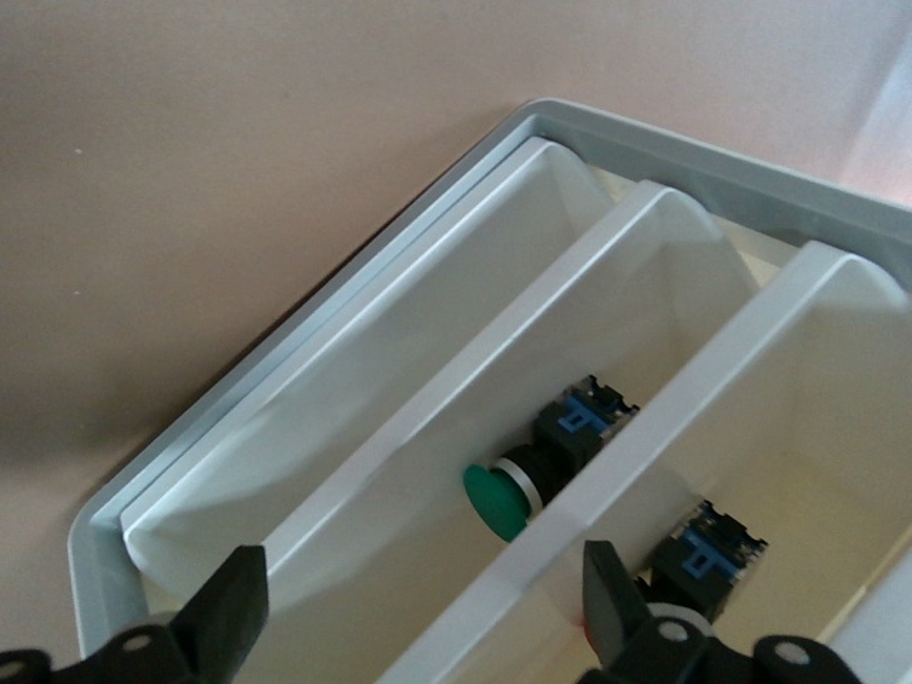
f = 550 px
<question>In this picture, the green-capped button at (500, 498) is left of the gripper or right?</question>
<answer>Easy: right.</answer>
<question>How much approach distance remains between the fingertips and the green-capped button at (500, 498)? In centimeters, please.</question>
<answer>5.4 centimeters.</answer>
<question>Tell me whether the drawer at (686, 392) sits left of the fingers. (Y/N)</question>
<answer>N.</answer>
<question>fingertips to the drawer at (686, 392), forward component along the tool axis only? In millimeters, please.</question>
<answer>Looks like 6 millimeters.</answer>
